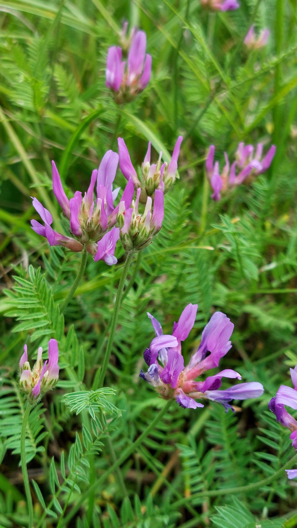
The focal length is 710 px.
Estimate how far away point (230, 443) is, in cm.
24.7
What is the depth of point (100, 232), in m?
0.188
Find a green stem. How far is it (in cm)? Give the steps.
Pixel: (115, 317)
Edge pixels: (100, 386), (128, 253)
Size in pixels = √((128 - 100)² + (386 - 253)²) = 136 px
Actual size ≈ 3.5 cm
Depth = focal length · actual size / size in pixels = 710 · 3.5 / 136 = 18.3 cm
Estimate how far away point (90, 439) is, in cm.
20.2
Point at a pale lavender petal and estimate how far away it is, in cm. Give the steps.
Pixel: (59, 191)
Edge pixels: (51, 161), (67, 217)
Size in pixels = √((67 - 51)² + (217 - 161)²) = 58 px
Actual size ≈ 1.5 cm
Depth = focal length · actual size / size in pixels = 710 · 1.5 / 58 = 18.4 cm
